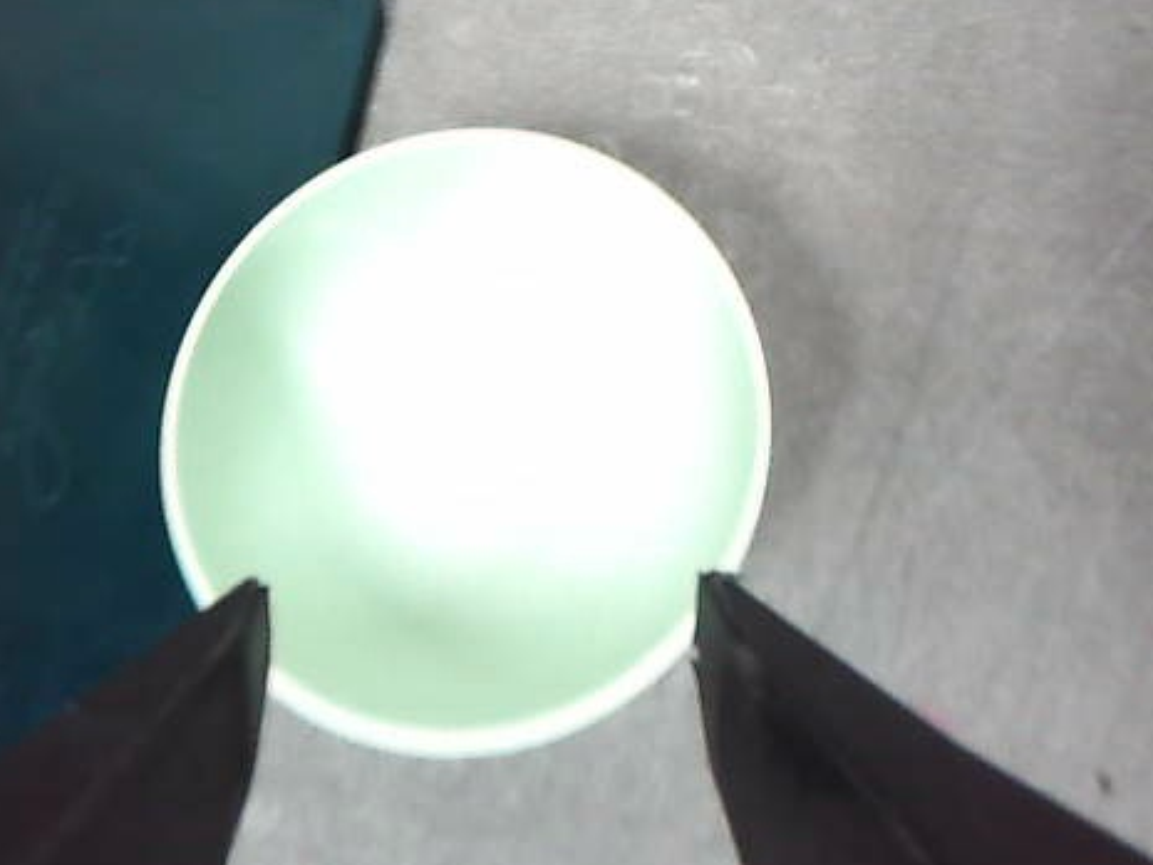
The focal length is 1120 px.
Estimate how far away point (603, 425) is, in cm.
29.4
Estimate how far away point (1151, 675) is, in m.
0.252
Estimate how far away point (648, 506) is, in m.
0.281
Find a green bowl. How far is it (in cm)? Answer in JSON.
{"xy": [469, 395], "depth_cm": 30.5}
